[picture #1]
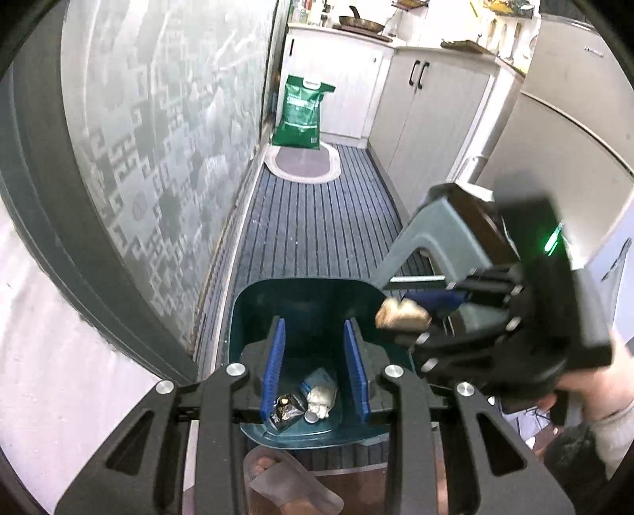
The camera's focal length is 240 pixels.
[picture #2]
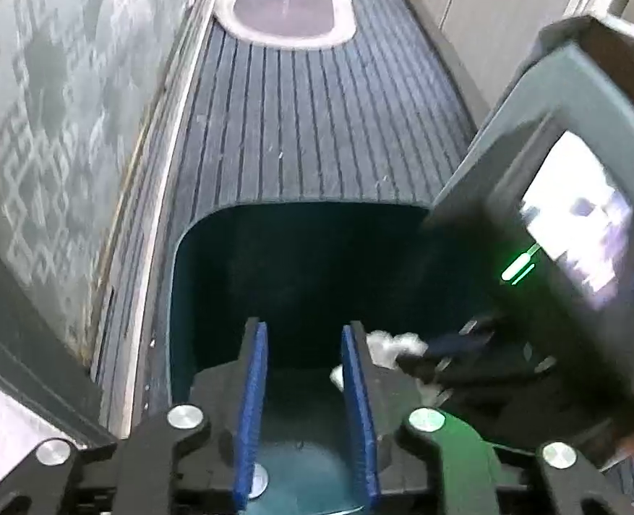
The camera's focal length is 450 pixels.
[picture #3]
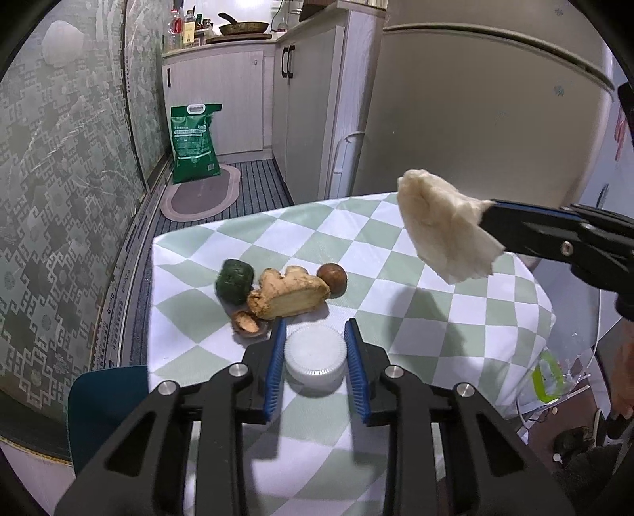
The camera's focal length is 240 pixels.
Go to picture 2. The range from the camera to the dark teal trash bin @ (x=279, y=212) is 31.5 centimeters.
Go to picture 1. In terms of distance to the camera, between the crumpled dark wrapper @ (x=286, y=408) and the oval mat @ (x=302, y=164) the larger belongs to the oval mat.
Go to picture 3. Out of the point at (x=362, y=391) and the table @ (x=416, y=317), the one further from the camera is the table @ (x=416, y=317).
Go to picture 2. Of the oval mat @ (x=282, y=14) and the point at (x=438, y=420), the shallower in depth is the point at (x=438, y=420).
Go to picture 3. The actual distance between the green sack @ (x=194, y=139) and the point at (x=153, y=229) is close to 52.4 centimeters.
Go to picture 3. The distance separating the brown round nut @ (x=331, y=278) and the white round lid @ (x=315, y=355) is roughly 6.1 centimeters.
